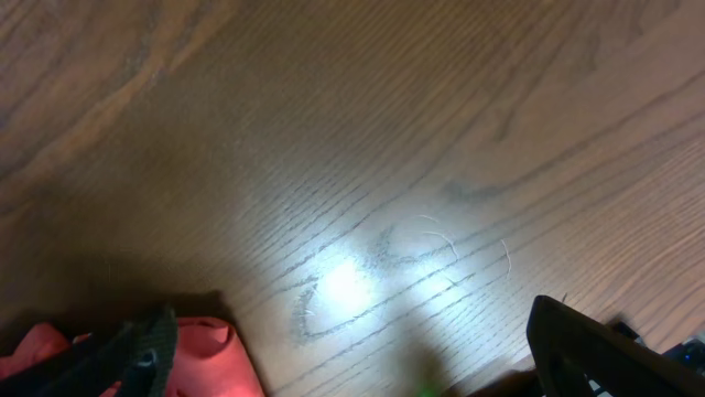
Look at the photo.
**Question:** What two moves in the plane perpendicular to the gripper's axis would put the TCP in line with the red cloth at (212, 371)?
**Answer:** left: 102mm / down: 155mm

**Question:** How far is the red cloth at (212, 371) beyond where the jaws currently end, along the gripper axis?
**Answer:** about 113mm

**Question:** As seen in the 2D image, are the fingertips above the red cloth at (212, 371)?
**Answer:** yes

